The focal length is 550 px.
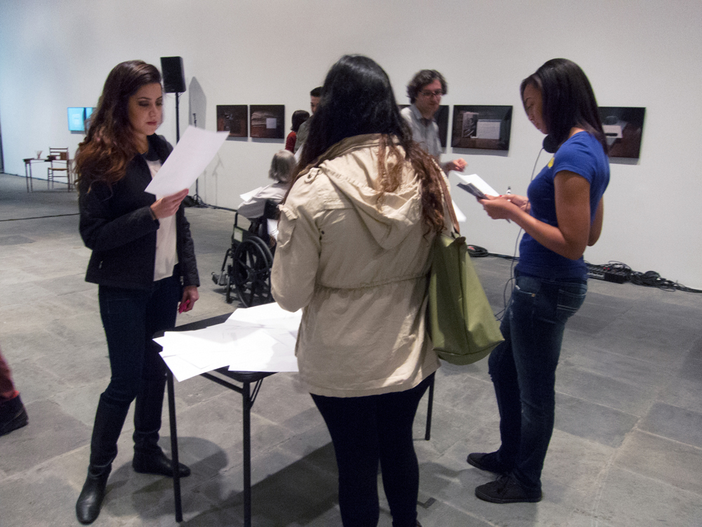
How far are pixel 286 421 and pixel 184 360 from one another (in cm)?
119

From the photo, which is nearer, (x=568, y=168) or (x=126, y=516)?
(x=568, y=168)

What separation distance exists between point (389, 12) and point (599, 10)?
2.40 metres

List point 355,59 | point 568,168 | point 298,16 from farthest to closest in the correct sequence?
point 298,16
point 568,168
point 355,59

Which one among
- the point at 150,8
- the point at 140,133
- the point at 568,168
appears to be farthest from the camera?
the point at 150,8

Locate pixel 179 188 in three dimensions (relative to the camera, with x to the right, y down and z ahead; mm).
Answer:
(-502, -219, 1617)

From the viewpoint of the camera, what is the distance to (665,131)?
5035mm

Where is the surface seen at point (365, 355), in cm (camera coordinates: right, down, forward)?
(3, 20, 123)

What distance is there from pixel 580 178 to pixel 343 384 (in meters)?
0.85

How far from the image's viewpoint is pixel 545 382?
179 centimetres

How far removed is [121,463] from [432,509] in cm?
121

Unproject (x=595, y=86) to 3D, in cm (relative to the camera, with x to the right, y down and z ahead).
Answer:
(236, -171, 532)

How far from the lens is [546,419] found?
72.6 inches

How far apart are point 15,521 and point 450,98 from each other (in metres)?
5.61

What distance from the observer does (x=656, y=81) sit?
5008mm

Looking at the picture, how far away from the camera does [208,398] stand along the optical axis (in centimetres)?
277

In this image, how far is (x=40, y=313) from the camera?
391 centimetres

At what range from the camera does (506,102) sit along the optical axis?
230 inches

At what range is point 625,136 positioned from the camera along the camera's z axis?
5238mm

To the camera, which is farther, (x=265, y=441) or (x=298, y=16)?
(x=298, y=16)

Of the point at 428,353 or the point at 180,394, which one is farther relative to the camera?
the point at 180,394

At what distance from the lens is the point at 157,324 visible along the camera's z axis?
1.90m

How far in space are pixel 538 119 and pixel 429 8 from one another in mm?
5137
